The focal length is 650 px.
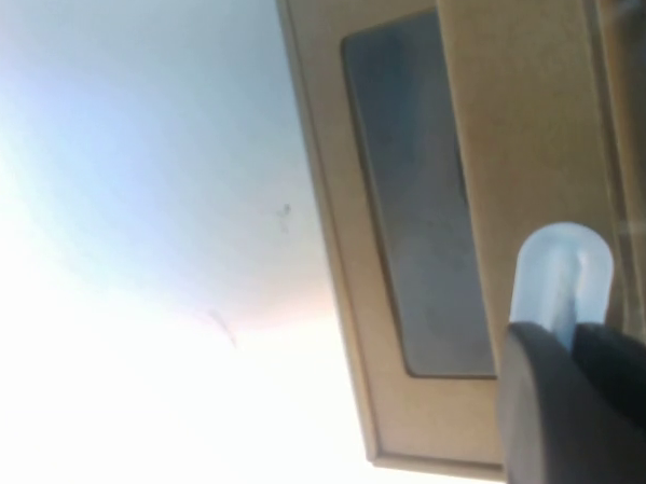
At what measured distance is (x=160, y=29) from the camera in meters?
0.285

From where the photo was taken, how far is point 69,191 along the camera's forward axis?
0.236 metres

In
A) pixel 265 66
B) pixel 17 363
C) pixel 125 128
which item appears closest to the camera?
pixel 17 363

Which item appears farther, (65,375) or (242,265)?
(242,265)

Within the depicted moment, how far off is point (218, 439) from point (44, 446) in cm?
8.3

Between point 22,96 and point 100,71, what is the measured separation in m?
0.038

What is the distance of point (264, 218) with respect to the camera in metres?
0.330

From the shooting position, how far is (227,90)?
1.041 feet

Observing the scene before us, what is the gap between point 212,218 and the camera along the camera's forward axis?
29.8 cm

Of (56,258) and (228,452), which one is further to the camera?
(228,452)

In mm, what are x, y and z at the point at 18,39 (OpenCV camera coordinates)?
(-106, -71, 228)

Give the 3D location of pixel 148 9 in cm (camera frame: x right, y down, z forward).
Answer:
(-7.5, -10.0, 28.0)

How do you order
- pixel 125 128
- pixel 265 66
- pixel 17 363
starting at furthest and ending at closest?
1. pixel 265 66
2. pixel 125 128
3. pixel 17 363

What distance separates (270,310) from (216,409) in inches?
2.33

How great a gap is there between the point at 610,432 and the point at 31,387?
189 millimetres

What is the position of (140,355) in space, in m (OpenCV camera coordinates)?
(-0.071, 0.044, 0.254)

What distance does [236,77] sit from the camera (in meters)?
0.325

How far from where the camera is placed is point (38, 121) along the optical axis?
230mm

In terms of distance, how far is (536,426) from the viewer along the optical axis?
0.096 metres

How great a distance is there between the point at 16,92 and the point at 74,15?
0.144ft

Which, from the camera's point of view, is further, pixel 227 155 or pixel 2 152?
pixel 227 155

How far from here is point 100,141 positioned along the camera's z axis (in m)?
0.251
